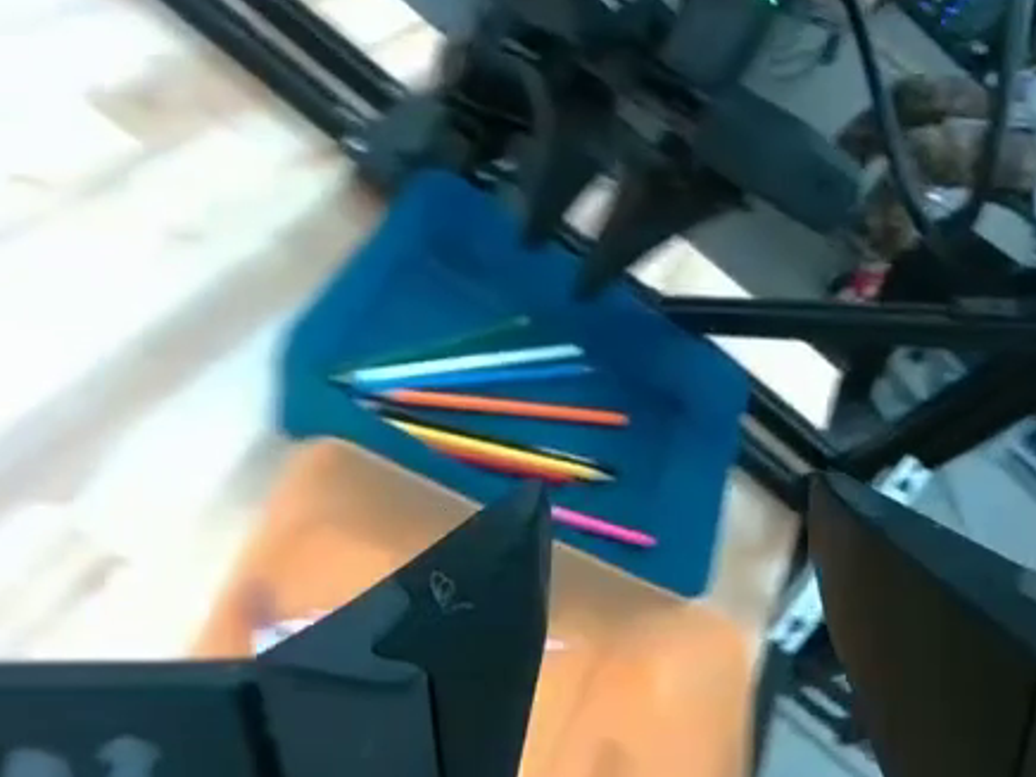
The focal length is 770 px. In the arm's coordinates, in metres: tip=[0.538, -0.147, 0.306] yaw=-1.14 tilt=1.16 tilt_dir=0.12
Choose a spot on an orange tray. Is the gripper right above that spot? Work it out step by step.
Orange tray: at (642, 690)
Where the gripper would land: below the image
Gap right in the image ≈ 0.207 m
Gap up in the image ≈ 0.092 m
Image right, in the arm's axes = (cos(yaw), sin(yaw)) = (cos(-1.14), sin(-1.14)) = (0.418, -0.909)
Image up, in the arm's axes = (-sin(yaw), cos(yaw)) = (0.909, 0.418)
Move = gap right × image right + gap up × image up = 0.207 × (0.418, -0.909) + 0.092 × (0.909, 0.418) = (0.170, -0.150) m
New position = tip + move = (0.538, -0.147) + (0.170, -0.150) = (0.708, -0.297) m
Length of the move = √(0.170² + (-0.150)²) = 0.227 m
Lined up (within 0.02 m)? 0.227 ≥ 0.02, so no
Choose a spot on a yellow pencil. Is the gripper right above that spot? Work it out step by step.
Yellow pencil: at (576, 471)
Where the gripper would land: below the image
Gap right in the image ≈ 0.151 m
Gap up in the image ≈ 0.212 m
Image right, in the arm's axes = (cos(yaw), sin(yaw)) = (cos(-1.14), sin(-1.14)) = (0.418, -0.909)
Image up, in the arm's axes = (-sin(yaw), cos(yaw)) = (0.909, 0.418)
Move = gap right × image right + gap up × image up = 0.151 × (0.418, -0.909) + 0.212 × (0.909, 0.418) = (0.256, -0.049) m
New position = tip + move = (0.538, -0.147) + (0.256, -0.049) = (0.794, -0.196) m
Length of the move = √(0.256² + (-0.049)²) = 0.261 m
Lined up (within 0.02 m)? 0.261 ≥ 0.02, so no
